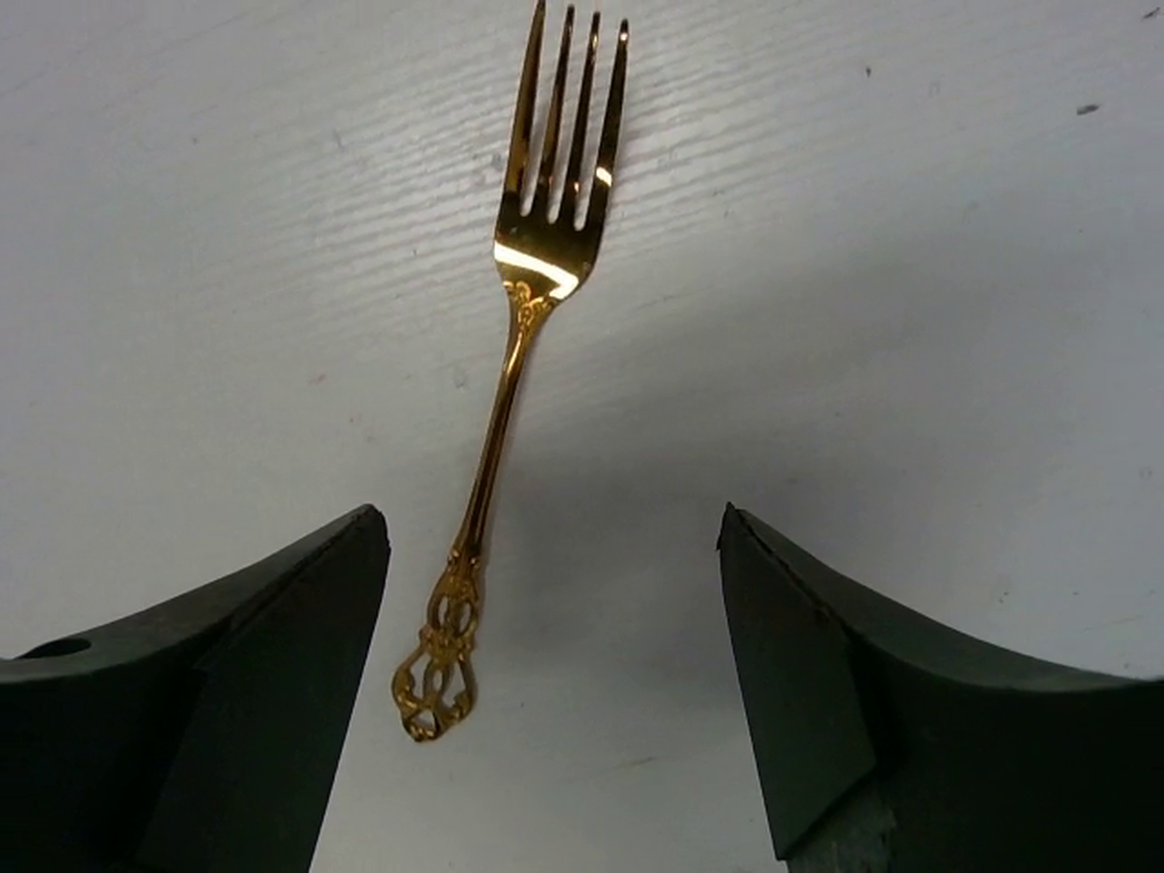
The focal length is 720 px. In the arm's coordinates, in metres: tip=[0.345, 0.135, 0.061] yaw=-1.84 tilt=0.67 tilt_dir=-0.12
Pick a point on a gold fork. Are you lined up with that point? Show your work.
Gold fork: at (542, 253)
Going straight down, the gripper lands at: (579, 468)
Error right in the image ≈ -0.010 m
Error up in the image ≈ 0.058 m
Image right, in the arm's axes = (cos(yaw), sin(yaw)) = (cos(-1.84), sin(-1.84)) = (-0.266, -0.964)
Image up, in the arm's axes = (-sin(yaw), cos(yaw)) = (0.964, -0.266)
Move = error right × image right + error up × image up = -0.010 × (-0.266, -0.964) + 0.058 × (0.964, -0.266) = (0.059, -0.006) m
Target = tip + move = (0.345, 0.135) + (0.059, -0.006) = (0.404, 0.129) m
Distance to move = √(0.059² + (-0.006)²) = 0.059 m
Lined up (within 0.02 m)? 0.059 ≥ 0.02, so no
